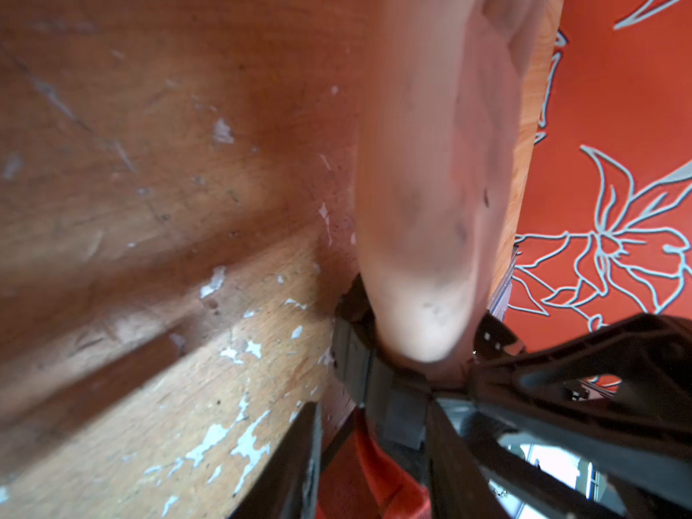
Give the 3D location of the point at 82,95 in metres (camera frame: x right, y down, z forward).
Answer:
(-0.056, -0.033, 0.066)

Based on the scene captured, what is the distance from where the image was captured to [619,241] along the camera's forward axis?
488 millimetres

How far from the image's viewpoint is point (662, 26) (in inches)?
14.16

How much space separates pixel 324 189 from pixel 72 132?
0.256 feet

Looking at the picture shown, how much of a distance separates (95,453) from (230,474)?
0.06 m

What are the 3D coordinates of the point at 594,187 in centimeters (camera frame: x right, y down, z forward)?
(44.6, -12.0, 48.2)

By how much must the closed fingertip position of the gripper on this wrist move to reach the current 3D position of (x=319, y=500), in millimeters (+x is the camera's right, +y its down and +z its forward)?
(-22, 83, 78)

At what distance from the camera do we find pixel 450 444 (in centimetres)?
7.2

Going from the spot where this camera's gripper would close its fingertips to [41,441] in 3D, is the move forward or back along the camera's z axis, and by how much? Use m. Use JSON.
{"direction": "back", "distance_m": 0.017}

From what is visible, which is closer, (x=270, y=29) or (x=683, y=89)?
(x=270, y=29)

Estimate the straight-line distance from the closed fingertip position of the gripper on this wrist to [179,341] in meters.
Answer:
0.07

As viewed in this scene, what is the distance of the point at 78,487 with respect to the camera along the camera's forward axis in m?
0.09

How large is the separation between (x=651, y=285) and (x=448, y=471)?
0.68m

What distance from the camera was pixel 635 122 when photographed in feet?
1.36

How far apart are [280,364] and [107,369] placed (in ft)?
0.21

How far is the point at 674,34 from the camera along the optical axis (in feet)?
1.17

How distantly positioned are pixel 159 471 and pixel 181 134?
0.10 meters

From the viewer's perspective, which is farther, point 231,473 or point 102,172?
point 231,473

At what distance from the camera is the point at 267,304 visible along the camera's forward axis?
0.12 meters

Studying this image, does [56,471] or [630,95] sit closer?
[56,471]

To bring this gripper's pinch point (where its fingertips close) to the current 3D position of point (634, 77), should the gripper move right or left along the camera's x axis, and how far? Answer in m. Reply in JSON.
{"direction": "right", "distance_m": 0.430}

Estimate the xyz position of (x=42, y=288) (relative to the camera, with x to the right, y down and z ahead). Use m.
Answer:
(-0.067, 0.006, 0.071)

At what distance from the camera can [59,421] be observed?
81 mm

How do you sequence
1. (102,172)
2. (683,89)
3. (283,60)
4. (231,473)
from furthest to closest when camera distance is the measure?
(683,89), (231,473), (283,60), (102,172)

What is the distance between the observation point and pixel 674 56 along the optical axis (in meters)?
0.36

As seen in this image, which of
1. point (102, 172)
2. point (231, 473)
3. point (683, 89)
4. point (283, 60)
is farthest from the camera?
point (683, 89)
